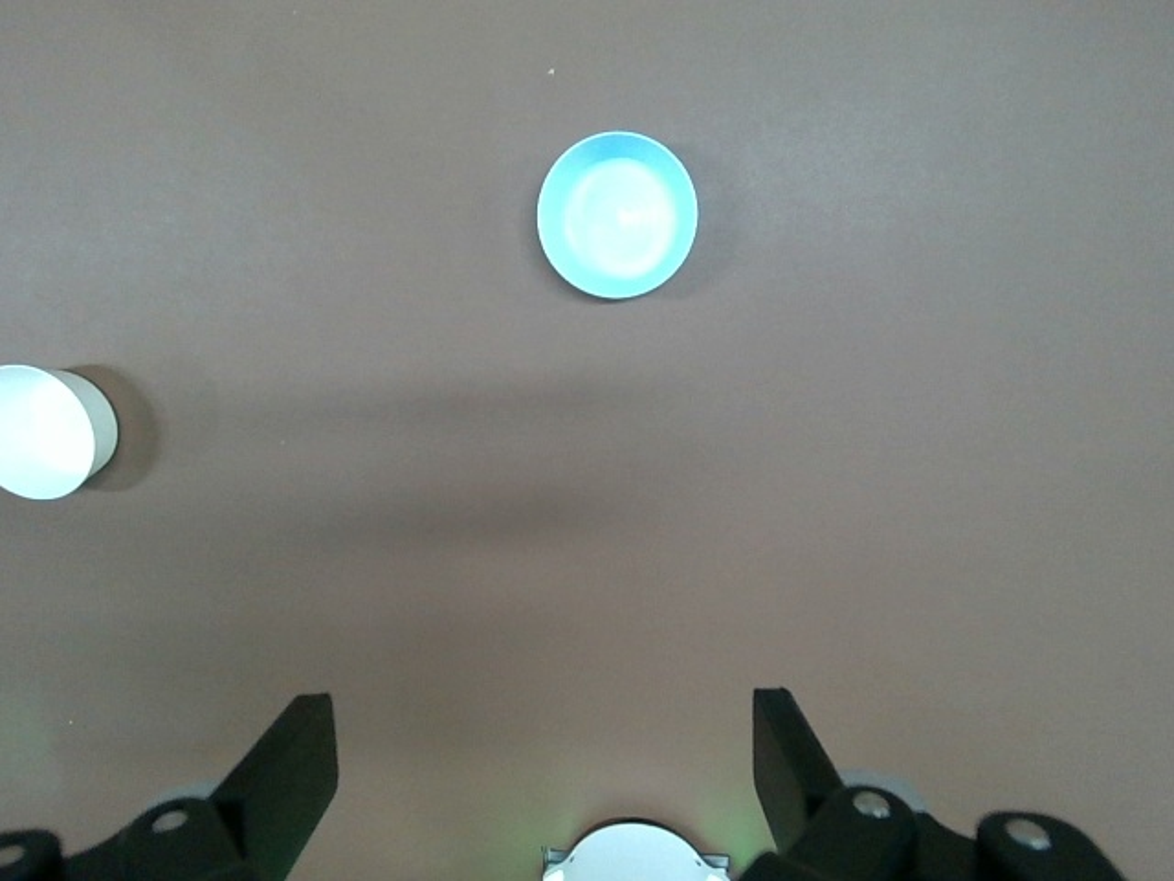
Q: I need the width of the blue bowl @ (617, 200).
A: 12 cm.
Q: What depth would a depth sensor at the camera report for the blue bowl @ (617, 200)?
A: 56 cm.
